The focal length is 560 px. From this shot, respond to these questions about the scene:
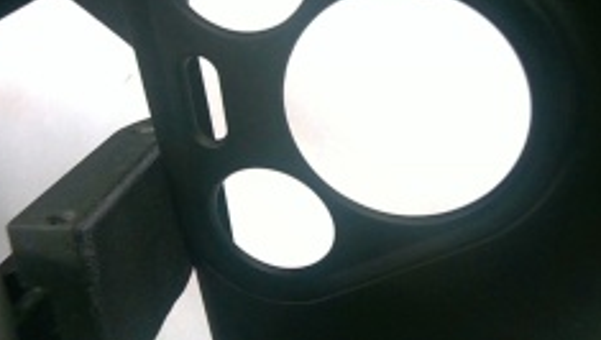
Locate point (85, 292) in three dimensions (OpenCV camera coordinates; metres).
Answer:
(-0.026, 0.015, 0.073)

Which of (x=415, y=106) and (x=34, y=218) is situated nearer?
(x=34, y=218)

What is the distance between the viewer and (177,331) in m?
0.240

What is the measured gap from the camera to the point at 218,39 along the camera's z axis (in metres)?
0.074

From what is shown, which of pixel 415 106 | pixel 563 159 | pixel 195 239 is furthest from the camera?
pixel 415 106

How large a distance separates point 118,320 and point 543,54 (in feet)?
0.212

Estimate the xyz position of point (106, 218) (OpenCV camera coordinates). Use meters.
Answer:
(-0.024, 0.006, 0.074)

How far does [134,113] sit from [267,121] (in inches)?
10.62

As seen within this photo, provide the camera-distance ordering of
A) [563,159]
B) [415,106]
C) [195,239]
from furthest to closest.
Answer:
[415,106] > [195,239] > [563,159]

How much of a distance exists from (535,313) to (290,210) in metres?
0.182

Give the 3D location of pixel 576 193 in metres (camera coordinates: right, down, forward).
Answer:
(0.037, 0.003, 0.070)

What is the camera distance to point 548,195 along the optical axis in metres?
0.071

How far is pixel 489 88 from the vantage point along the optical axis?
0.261 metres

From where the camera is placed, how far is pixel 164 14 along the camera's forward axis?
7.5 centimetres

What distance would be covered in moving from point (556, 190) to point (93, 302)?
0.200ft

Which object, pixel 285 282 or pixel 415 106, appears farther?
pixel 415 106

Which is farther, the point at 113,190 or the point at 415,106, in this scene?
the point at 415,106

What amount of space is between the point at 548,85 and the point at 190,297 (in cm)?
20.8

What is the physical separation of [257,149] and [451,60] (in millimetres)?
223

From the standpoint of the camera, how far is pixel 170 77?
0.259 feet

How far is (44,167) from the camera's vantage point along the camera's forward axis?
0.330m

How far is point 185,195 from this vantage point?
0.284 feet

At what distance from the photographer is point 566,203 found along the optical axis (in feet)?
0.233
